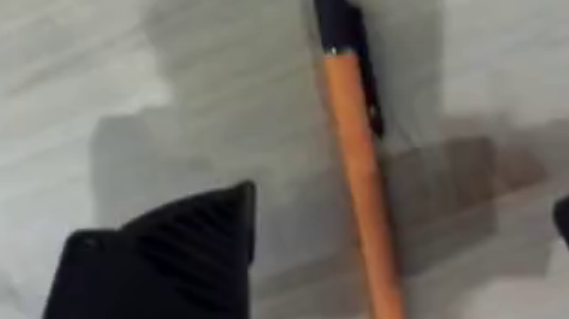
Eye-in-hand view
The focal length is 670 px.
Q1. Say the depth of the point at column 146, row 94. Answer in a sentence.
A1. It's 0.219 metres away.

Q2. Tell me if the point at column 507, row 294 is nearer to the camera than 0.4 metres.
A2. yes

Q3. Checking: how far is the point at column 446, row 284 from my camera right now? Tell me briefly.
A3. Depth: 0.253 metres.

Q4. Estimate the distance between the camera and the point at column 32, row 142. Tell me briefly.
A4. 0.220 metres from the camera.

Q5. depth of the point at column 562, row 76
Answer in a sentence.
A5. It's about 0.233 metres away.

